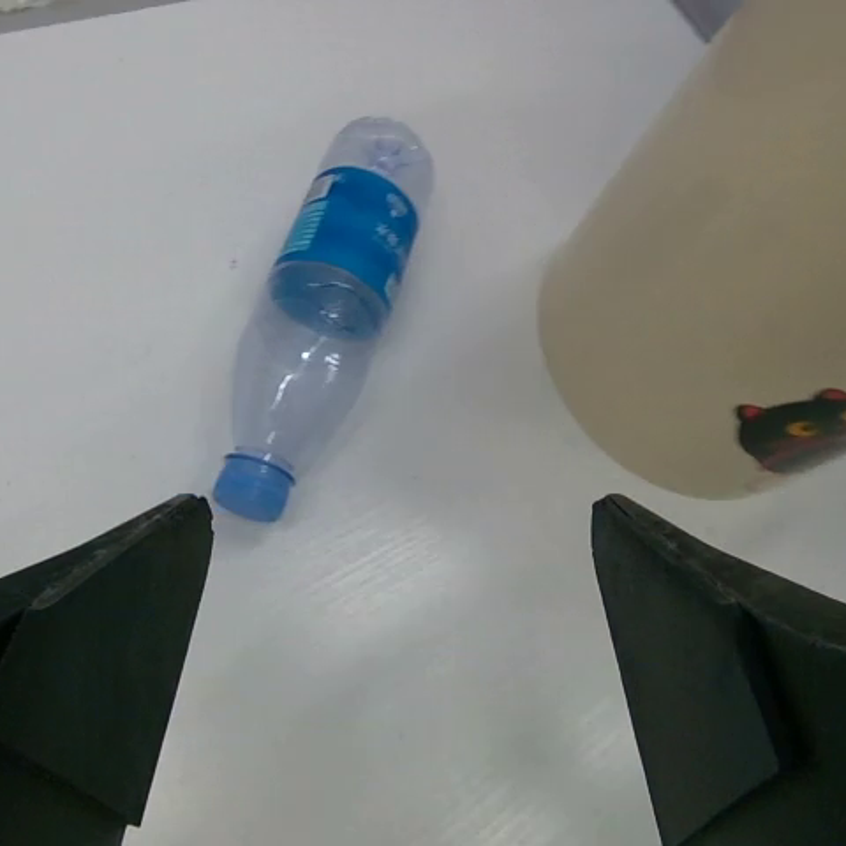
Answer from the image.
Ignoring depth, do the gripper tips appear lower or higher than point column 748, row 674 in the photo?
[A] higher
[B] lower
A
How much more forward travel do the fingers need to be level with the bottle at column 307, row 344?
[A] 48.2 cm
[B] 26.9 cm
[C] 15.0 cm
C
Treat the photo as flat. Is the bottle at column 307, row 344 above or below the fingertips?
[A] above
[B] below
A
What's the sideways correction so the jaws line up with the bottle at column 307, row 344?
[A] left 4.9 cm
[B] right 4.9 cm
A
